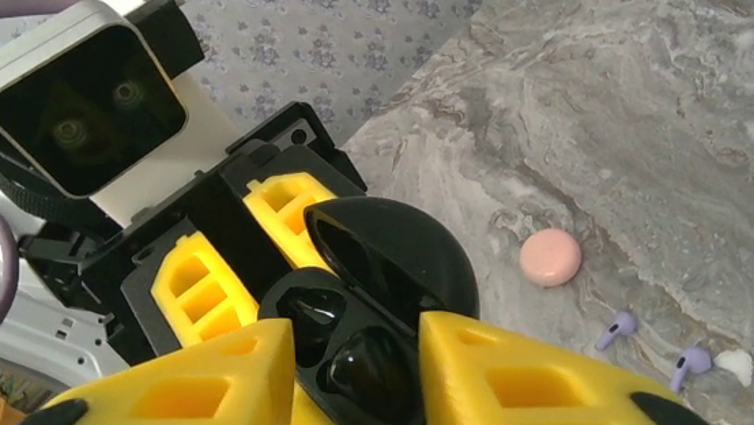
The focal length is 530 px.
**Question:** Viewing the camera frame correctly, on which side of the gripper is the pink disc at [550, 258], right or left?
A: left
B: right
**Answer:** B: right

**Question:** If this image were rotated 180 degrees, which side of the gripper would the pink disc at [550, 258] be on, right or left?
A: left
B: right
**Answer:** A: left

